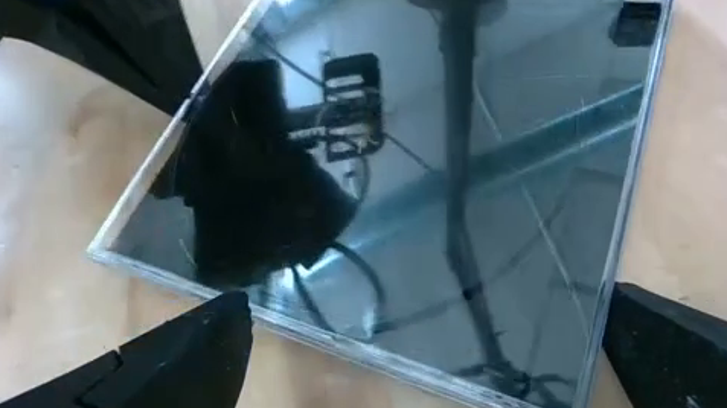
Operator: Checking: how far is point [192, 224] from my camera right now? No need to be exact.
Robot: About 6 inches
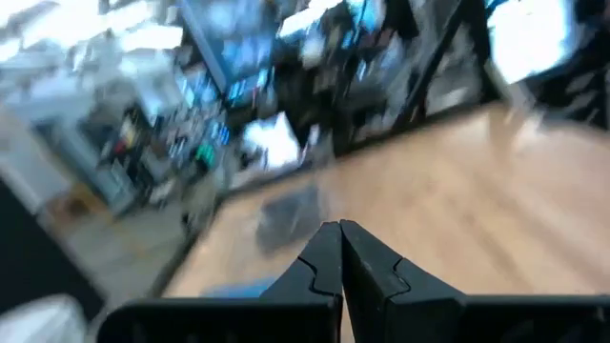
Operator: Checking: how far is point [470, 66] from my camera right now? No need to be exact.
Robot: About 27 inches
